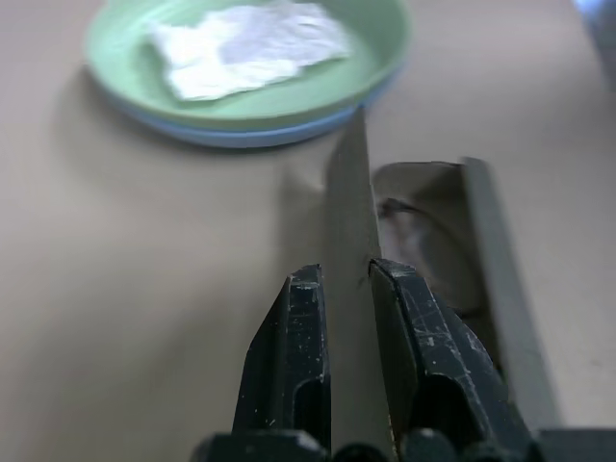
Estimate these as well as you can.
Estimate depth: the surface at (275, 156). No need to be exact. 0.20 m
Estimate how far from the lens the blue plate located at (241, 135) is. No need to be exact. 0.19 m
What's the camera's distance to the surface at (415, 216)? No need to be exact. 0.17 m
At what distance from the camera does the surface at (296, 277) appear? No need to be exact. 0.09 m
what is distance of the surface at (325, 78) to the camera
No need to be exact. 0.23 m
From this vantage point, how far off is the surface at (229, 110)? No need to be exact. 0.22 m
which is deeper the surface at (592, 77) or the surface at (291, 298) the surface at (592, 77)
